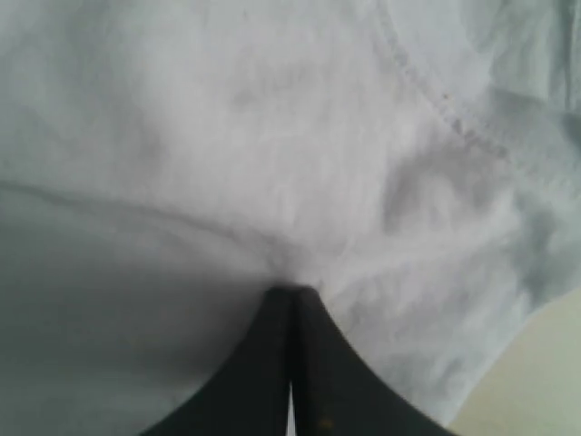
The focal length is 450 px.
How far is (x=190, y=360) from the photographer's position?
0.112m

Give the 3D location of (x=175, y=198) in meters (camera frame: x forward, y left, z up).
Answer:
(0.105, 0.027, 0.001)

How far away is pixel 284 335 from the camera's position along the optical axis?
3.64 inches

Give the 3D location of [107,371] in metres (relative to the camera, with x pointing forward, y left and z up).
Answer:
(0.108, 0.043, -0.041)

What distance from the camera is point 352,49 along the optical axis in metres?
0.119

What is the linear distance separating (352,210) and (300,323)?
36 mm

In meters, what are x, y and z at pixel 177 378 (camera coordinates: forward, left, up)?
(0.112, 0.028, -0.044)

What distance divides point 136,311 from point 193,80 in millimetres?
56

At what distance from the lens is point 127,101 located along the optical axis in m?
0.101

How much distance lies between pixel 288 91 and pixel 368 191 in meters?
0.034

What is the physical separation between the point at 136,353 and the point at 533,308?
0.109m

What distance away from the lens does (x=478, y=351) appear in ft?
0.422

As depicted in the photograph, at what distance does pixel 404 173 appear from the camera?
0.408 feet

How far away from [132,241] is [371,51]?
78 millimetres

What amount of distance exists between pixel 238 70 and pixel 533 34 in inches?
3.35

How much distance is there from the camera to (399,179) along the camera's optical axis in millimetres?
124

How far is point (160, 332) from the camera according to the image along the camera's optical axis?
0.359 feet

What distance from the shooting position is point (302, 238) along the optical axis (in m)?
0.116
